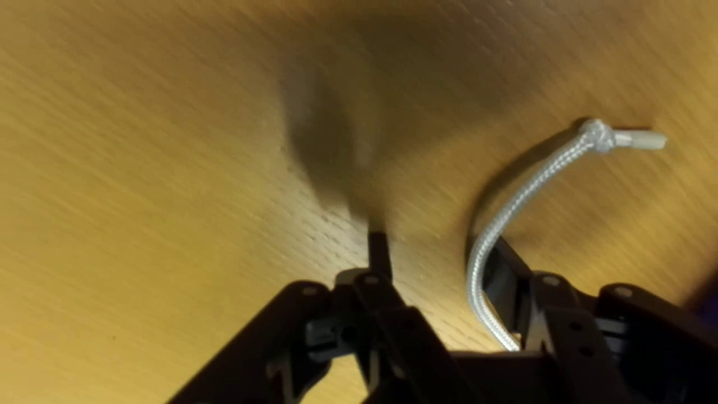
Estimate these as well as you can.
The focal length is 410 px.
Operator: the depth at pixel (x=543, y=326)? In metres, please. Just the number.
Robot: 0.098
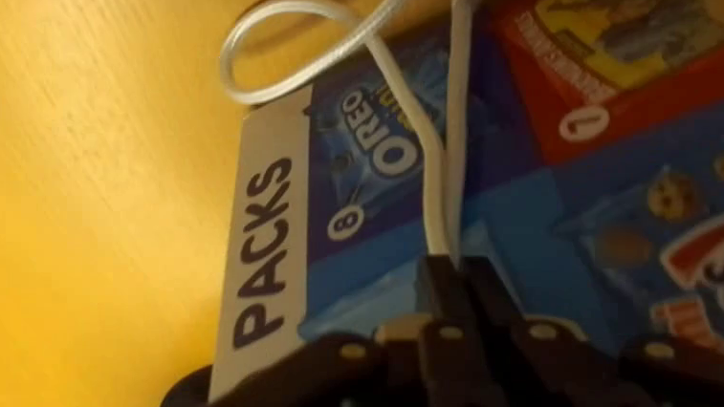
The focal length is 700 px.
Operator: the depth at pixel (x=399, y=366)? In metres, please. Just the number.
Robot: 0.126
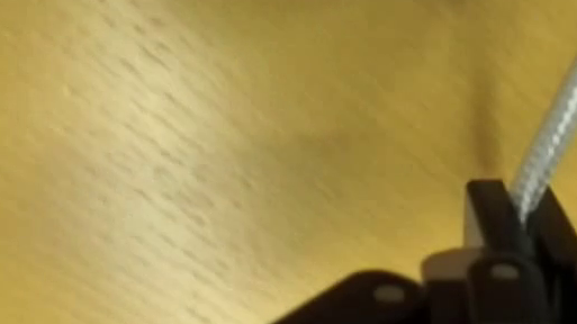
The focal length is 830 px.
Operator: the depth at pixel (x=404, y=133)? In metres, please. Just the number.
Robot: 0.228
